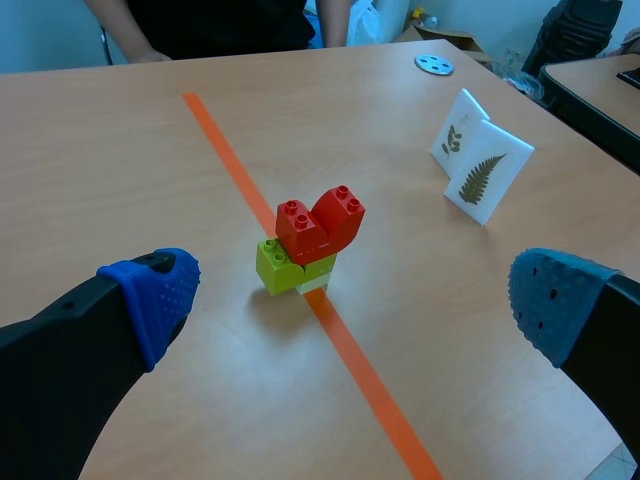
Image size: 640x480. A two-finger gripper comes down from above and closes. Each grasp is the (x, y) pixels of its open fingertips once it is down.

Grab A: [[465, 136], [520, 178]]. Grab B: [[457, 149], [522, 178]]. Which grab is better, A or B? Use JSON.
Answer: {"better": "A", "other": "slips"}

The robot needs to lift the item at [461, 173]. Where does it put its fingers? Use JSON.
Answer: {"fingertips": [[463, 141], [524, 171]]}

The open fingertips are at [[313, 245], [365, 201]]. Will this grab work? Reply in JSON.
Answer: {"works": false, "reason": "finger_hits_object"}

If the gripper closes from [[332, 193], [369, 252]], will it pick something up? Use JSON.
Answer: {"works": true}

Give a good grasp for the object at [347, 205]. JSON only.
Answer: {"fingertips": [[266, 215], [369, 236]]}

